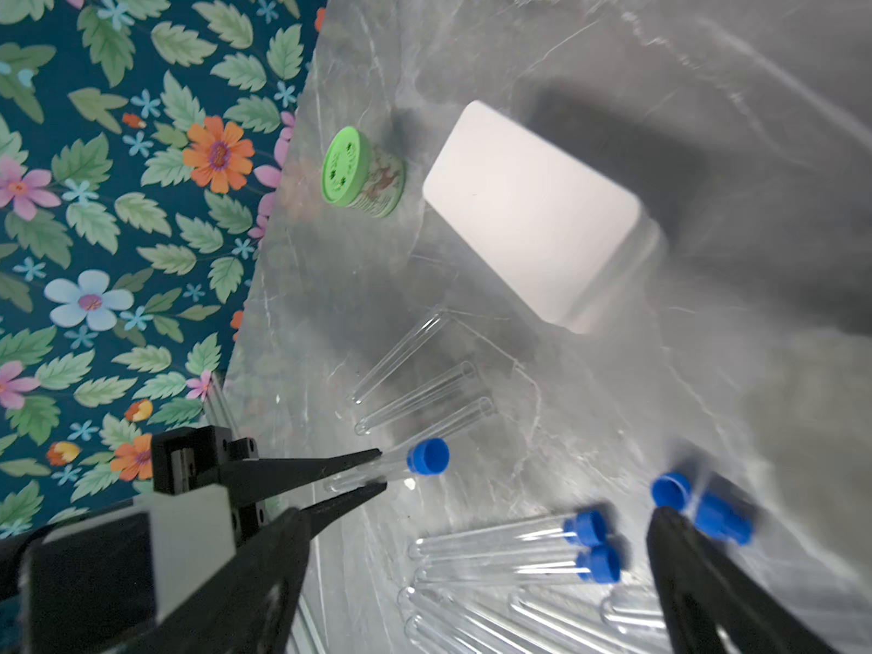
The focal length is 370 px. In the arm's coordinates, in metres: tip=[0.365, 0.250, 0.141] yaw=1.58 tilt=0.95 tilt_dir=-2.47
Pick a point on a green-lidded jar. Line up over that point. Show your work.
Green-lidded jar: pixel (346, 163)
Where the gripper would land: (633, 471)
Offset right in the picture ≈ -0.213 m
Offset up in the picture ≈ 0.233 m
Picture right, in the arm's axes = (cos(yaw), sin(yaw)) = (cos(1.58), sin(1.58)) = (-0.009, 1.000)
Picture up, in the arm's axes = (-sin(yaw), cos(yaw)) = (-1.000, -0.009)
Move = offset right × picture right + offset up × picture up = -0.213 × (-0.009, 1.000) + 0.233 × (-1.000, -0.009) = (-0.231, -0.215) m
New position = tip + move = (0.365, 0.250) + (-0.231, -0.215) = (0.134, 0.035) m
Distance to move = √((-0.231)² + (-0.215)²) = 0.316 m
Lined up before the move (within 0.02 m)? 0.316 ≥ 0.02, so no
